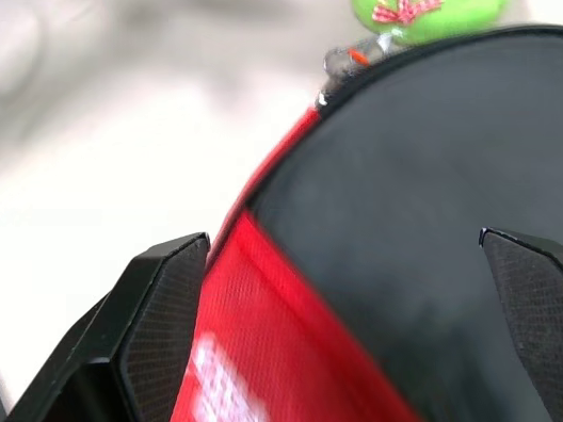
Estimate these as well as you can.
Give the depth of the spot at pixel (137, 23) relative to the camera.
A. 0.690 m B. 0.423 m C. 0.260 m D. 0.159 m
Answer: C. 0.260 m
Range to the spot at pixel (393, 88)?
A. 0.096 m B. 0.181 m C. 0.051 m D. 0.343 m
Answer: B. 0.181 m
What's the z-distance of the spot at pixel (452, 343) from the camera?
A. 0.053 m B. 0.129 m C. 0.082 m D. 0.034 m
Answer: B. 0.129 m
How much is the distance from the spot at pixel (126, 187) to the spot at pixel (452, 343)?
A. 0.160 m B. 0.322 m
Answer: A. 0.160 m
